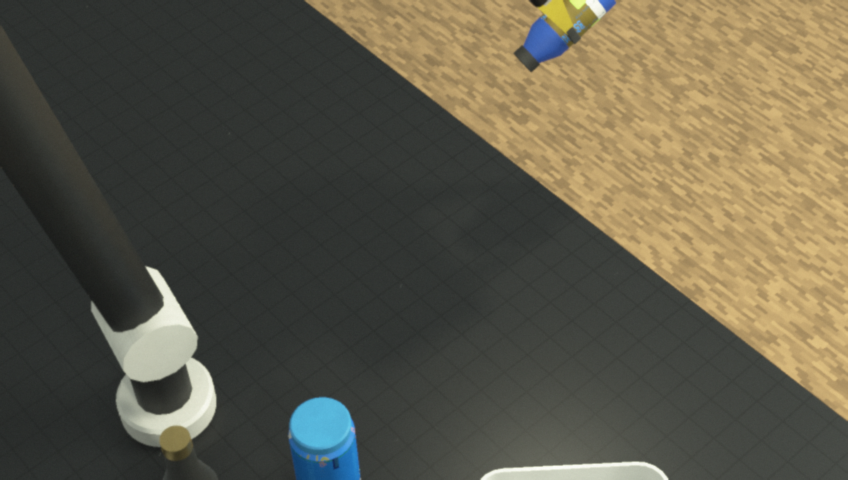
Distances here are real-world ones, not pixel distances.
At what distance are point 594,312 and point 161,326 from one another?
55.1cm

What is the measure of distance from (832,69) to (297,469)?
6.995 feet

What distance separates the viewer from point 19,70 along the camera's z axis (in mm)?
1202

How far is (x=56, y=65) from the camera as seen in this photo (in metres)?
2.058

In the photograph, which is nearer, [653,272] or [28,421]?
[28,421]

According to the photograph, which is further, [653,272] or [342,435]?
[653,272]

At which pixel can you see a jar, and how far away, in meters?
(323,441), 1.459 meters

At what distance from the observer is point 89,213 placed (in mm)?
1343

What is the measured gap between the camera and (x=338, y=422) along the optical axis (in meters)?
1.474

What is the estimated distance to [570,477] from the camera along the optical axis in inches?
61.78

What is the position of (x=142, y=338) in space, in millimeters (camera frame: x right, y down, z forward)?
(-296, 104, 1481)

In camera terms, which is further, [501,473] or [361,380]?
[361,380]

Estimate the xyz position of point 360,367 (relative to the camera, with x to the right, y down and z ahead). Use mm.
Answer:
(-76, 154, 1698)

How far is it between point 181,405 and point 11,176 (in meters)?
0.432

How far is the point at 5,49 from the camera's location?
1179mm

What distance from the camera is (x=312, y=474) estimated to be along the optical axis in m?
1.491

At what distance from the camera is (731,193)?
2999mm

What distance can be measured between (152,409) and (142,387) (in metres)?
0.043
